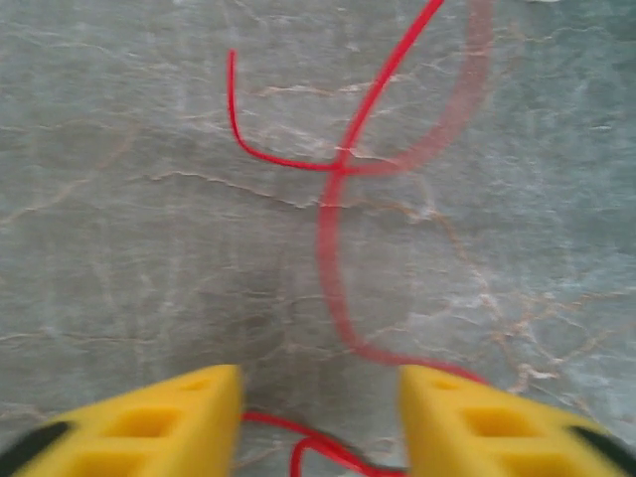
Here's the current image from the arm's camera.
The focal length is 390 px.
Tell me how far into the scene the spot at pixel (74, 316) sits, measured from the camera. Use cm.
11.7 cm
Figure out whether the spot at pixel (125, 295) or the spot at pixel (583, 325) is nearer the camera.
The spot at pixel (125, 295)
I'd like the distance from the camera to the spot at pixel (252, 124). Use cm.
13.6 cm
Report the depth value at the spot at pixel (443, 207). Use cm.
14.2 cm
How far off is the spot at pixel (114, 124) from whoever took this picture, in cm?
12.9 cm
Please give distance of the spot at pixel (447, 325) from the spot at pixel (252, 124). Use cm.
9.7 cm
Under 9.5 cm from the camera, the spot at pixel (447, 325)?
Nope
how far is the spot at pixel (443, 207) from the spot at pixel (583, 325) in real life
Use cm.
6.8 cm
